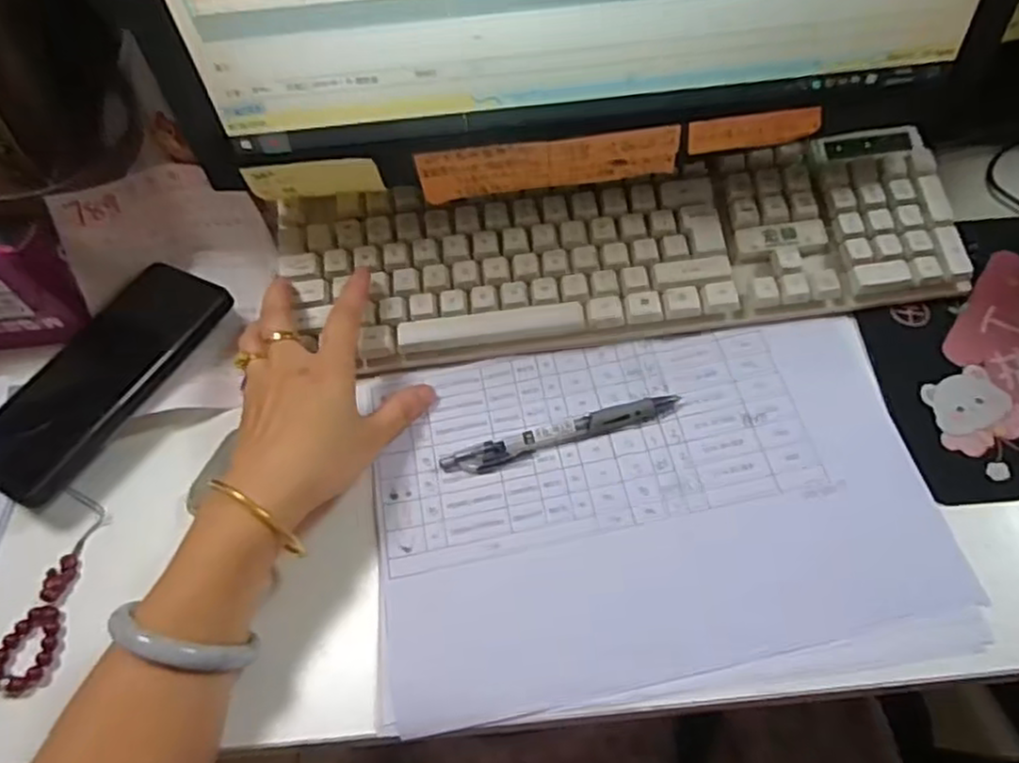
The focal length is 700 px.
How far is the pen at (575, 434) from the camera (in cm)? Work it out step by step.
Edge pixels: (441, 471), (678, 398)
Real span across the view ≈ 14.3 cm
Span in pixels = √((678 − 441)² + (471 − 398)²) = 248 px
Depth = focal length × real span ÷ span in pixels = 700 × 14.3 ÷ 248 = 40.4 cm
